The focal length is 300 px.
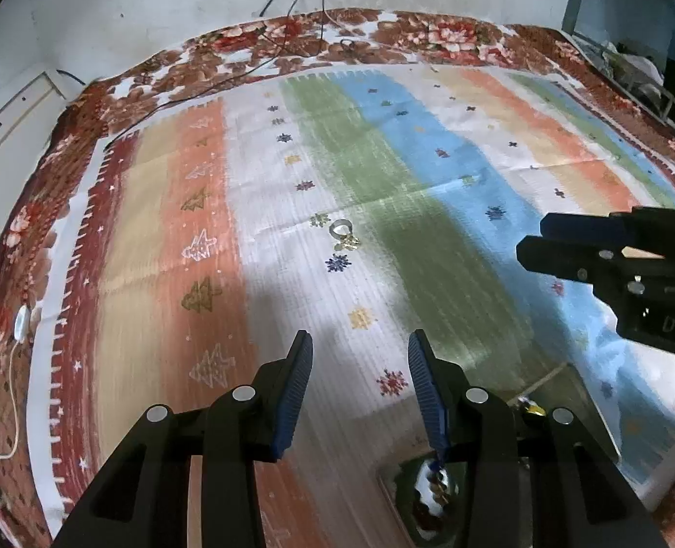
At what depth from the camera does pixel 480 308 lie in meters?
0.244

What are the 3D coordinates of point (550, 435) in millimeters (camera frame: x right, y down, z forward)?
(52, 41, 52)

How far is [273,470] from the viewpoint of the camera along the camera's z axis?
0.173 m

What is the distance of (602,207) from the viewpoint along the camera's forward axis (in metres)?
0.313

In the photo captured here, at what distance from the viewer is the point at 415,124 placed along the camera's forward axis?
409 mm

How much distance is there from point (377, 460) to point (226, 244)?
9.55 inches

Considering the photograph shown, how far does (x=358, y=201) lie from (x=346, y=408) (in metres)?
0.216

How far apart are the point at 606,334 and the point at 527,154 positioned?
303mm

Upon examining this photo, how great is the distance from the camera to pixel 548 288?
24.5 cm

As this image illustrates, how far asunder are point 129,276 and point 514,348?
395 mm

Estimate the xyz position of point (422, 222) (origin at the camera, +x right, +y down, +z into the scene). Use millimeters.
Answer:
(89, -54, 302)

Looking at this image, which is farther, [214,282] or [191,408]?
[214,282]

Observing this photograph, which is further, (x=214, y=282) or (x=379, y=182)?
(x=379, y=182)

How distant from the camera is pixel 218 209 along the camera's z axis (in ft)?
1.055

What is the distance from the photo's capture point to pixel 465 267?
269mm

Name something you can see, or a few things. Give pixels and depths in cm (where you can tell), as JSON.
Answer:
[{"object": "flowered blanket", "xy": [40, 189]}, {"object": "small gold charm", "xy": [350, 242], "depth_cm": 28.9}, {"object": "striped cloth", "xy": [209, 218], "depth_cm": 31.4}, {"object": "white cord switch", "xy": [21, 322]}]

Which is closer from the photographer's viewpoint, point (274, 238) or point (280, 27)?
point (274, 238)

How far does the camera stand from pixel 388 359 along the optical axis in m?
0.226
